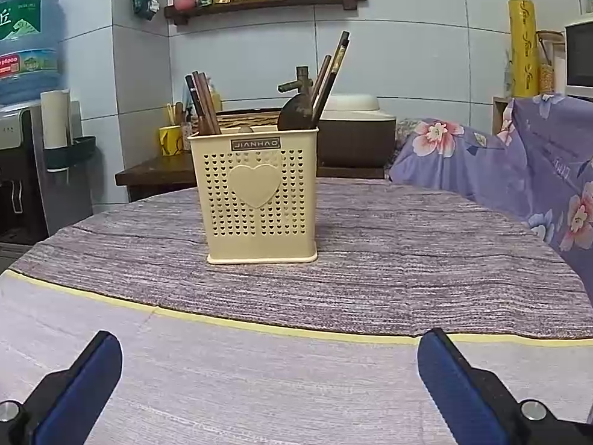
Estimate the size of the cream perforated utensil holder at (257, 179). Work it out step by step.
Physical span ≈ 13.2 cm
Opposite edges: (199, 196), (315, 193)
Span in pixels = √((315 - 199)² + (196 - 193)²) = 116 px
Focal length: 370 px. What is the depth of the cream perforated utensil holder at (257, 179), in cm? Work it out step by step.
Distance from the camera = focal length · physical span / span in pixels = 370 · 13.2 / 116 = 42.1 cm
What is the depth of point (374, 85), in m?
1.284
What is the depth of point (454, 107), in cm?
124.5
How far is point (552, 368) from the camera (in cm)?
21.7
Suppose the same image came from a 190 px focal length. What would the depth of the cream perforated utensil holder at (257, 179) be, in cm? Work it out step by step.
Distance from the camera = focal length · physical span / span in pixels = 190 · 13.2 / 116 = 21.6 cm
